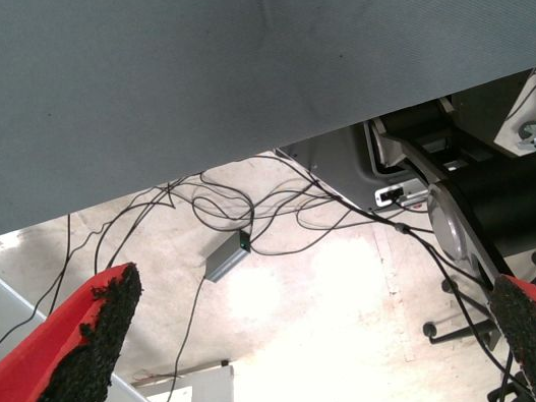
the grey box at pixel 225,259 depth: 1438 mm
